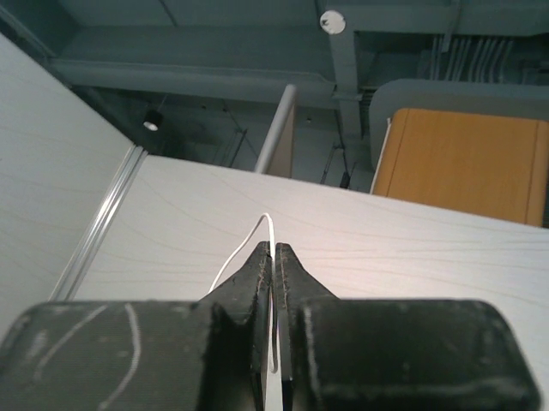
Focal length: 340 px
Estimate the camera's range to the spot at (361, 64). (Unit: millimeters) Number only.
2236
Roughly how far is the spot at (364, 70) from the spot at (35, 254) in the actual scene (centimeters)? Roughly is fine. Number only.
214
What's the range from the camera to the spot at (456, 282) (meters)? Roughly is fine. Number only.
0.55
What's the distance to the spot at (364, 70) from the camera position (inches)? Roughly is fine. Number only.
88
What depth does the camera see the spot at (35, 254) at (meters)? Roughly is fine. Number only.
0.71
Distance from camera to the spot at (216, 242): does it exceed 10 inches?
Yes.
